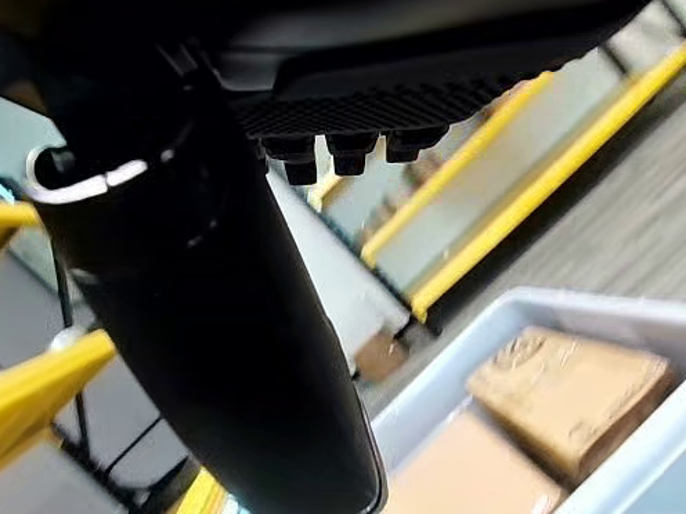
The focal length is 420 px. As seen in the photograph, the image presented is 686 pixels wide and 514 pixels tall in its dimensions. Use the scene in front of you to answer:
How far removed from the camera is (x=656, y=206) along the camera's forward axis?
152.7 cm

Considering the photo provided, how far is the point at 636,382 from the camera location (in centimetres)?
43.6

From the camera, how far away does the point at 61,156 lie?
0.049 meters

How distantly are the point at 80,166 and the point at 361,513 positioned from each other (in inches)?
3.12

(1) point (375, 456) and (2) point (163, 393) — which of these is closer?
(2) point (163, 393)

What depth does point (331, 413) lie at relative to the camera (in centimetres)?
7.0

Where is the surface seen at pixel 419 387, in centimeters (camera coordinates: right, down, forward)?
(11.8, 20.4, 65.4)

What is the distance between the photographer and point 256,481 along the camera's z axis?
6.8 cm

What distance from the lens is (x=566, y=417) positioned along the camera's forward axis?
46.6 cm

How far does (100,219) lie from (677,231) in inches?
64.81

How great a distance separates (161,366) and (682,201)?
1.772m

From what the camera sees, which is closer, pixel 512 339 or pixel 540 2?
pixel 540 2

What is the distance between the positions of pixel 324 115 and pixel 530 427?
20.79 inches

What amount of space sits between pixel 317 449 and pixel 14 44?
0.230 ft

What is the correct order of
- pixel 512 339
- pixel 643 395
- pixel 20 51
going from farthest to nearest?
pixel 512 339 > pixel 643 395 > pixel 20 51

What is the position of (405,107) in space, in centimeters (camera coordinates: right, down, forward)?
(1.0, -2.4, 6.9)

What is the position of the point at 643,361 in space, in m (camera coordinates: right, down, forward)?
(0.304, 0.107, 0.448)

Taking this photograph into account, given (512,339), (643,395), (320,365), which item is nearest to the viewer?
(320,365)

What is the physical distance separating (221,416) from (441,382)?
2.087ft

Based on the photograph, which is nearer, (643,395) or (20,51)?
(20,51)

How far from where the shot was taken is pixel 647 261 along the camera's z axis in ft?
4.372

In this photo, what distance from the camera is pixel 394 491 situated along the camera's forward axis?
61.8cm

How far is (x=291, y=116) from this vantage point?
0.067 meters
